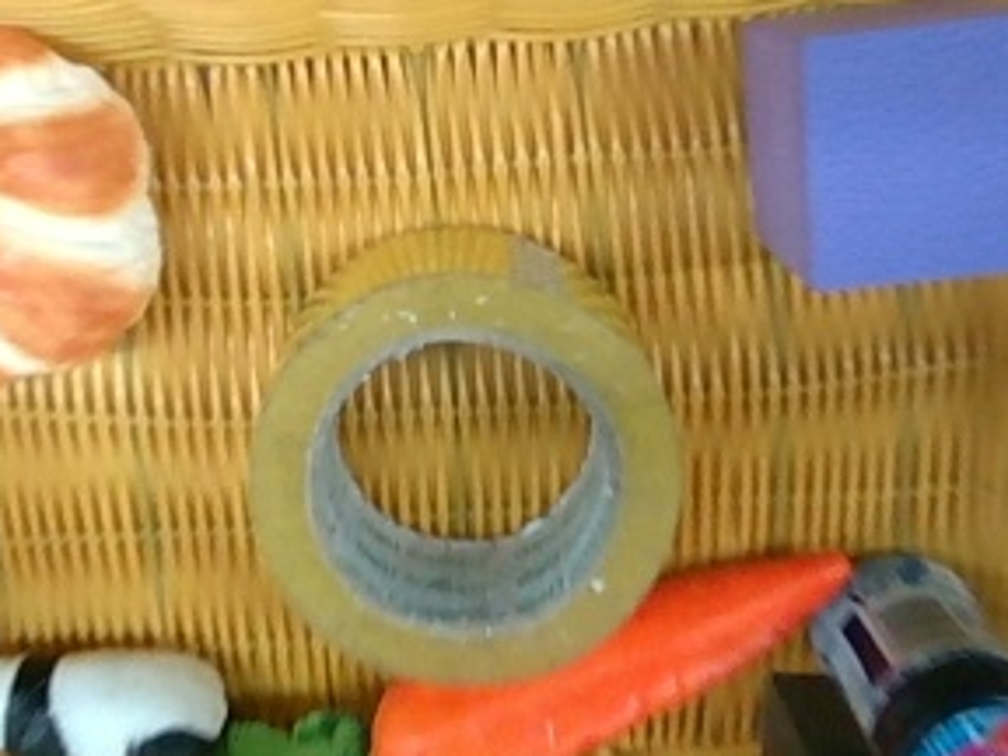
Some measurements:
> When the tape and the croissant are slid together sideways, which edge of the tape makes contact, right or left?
left
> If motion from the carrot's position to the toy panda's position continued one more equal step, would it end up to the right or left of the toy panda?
left
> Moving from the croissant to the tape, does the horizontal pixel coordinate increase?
yes
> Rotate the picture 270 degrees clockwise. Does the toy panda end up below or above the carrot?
below
